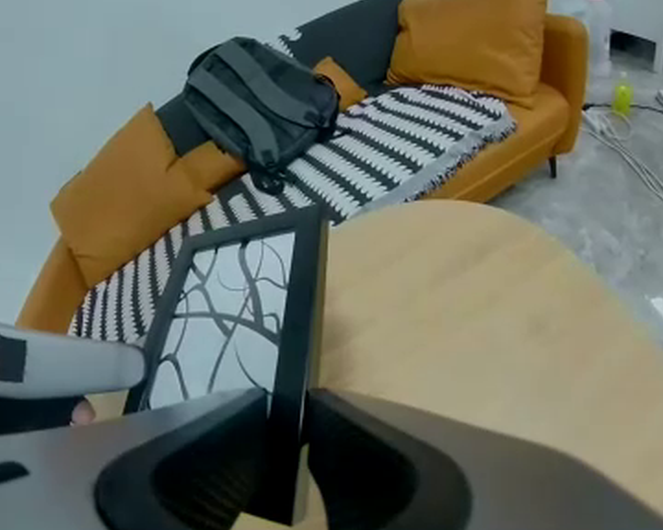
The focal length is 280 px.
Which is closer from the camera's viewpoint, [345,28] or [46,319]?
[46,319]

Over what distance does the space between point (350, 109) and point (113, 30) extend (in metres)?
0.798

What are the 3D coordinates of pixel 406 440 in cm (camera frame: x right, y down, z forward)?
(2.2, 4.9, 7.1)

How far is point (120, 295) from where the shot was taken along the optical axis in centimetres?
61.2

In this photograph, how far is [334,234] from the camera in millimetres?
386

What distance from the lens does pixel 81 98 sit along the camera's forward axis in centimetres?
59.7

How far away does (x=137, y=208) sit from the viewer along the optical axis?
65.6 centimetres

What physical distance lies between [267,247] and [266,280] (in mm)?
20

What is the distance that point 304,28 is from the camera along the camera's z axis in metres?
0.753

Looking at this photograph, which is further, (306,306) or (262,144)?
(262,144)

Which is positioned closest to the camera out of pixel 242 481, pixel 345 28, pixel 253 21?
pixel 242 481

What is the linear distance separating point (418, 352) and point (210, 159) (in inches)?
29.90

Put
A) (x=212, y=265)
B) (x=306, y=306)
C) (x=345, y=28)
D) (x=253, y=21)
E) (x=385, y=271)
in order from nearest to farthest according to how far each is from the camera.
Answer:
1. (x=306, y=306)
2. (x=212, y=265)
3. (x=385, y=271)
4. (x=253, y=21)
5. (x=345, y=28)

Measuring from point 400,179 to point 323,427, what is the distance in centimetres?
52.0

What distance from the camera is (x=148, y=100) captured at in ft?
2.322

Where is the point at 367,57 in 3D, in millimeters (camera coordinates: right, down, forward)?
(143, -700, 820)

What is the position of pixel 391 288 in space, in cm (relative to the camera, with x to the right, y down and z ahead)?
(6.6, 2.5, 30.8)

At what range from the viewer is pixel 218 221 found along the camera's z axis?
2.114 feet

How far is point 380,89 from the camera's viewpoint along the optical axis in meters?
0.825

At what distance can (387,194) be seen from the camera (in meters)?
0.535

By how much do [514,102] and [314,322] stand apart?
29.91 inches

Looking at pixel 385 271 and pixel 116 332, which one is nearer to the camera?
pixel 385 271

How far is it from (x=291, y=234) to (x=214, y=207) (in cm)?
64.5
